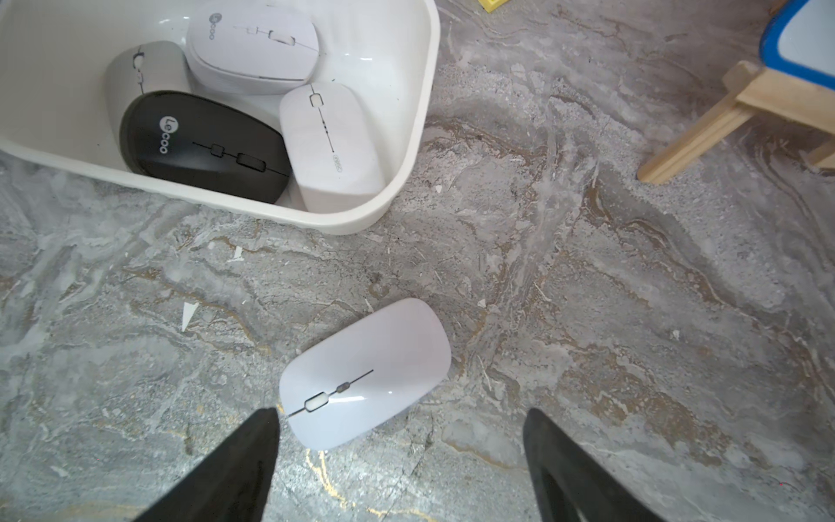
> What's the fingertip-to-target distance if the target is the storage box at (62, 38) in inches?
Close to 11.7in.
> How far does the hand need to go straight ahead to be even with the long white mouse at (332, 151) in inches?
5.5in.
> lateral delta fingertips to the long white mouse at (332, 151)
Report lengths in inches.
About 1.9in left.
